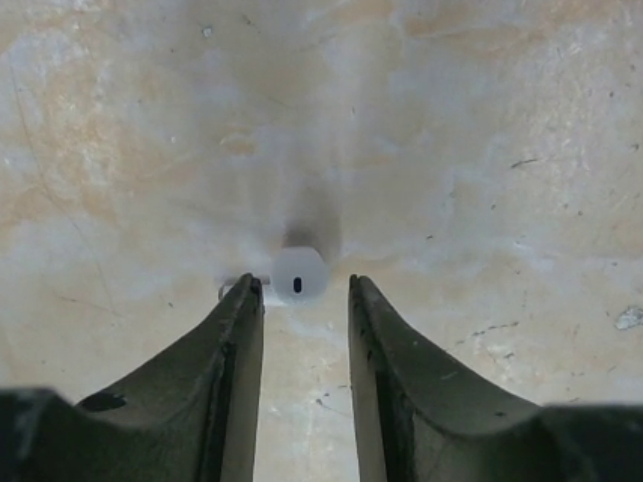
Judging by eye, point (97, 128) is 148 millimeters from the camera.
Relative to the camera, point (122, 86) sits at a depth of 142 millimeters.
The real-world distance between point (122, 86) and point (642, 140) is approximately 128 millimeters.
Point (580, 320) lies at roughly 173 millimeters from the camera.
The depth at point (56, 145) is 151 millimeters.
Point (338, 264) appears at a camera distance of 166 millimeters.
